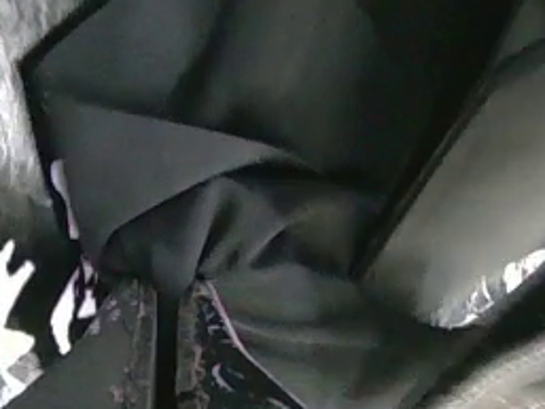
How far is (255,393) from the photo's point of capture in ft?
0.300

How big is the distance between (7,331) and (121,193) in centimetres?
3.1

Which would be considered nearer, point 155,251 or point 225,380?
point 225,380

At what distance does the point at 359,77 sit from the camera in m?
0.164

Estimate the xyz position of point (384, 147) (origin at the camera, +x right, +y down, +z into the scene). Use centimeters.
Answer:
(2.2, -1.1, 16.8)

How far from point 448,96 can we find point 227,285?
0.051m

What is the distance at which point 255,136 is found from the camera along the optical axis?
0.150 metres

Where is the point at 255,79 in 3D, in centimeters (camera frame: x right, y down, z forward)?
(-0.3, -2.3, 14.9)

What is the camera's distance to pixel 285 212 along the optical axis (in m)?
0.148

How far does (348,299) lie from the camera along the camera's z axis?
0.524 feet

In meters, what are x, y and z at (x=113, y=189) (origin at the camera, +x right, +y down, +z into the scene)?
(-0.026, -0.002, 0.134)

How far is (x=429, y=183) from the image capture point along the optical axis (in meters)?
0.152

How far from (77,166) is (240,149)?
0.028 m

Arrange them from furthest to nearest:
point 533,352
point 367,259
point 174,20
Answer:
1. point 367,259
2. point 174,20
3. point 533,352

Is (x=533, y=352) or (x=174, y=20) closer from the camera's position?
(x=533, y=352)

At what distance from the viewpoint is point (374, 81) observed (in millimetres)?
167

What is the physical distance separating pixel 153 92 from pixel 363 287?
5.6 cm

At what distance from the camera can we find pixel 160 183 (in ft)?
0.446

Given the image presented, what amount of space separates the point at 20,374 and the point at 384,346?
68mm

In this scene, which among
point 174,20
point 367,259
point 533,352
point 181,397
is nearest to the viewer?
point 181,397

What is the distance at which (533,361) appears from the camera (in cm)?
12.0

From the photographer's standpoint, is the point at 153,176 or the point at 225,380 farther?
the point at 153,176
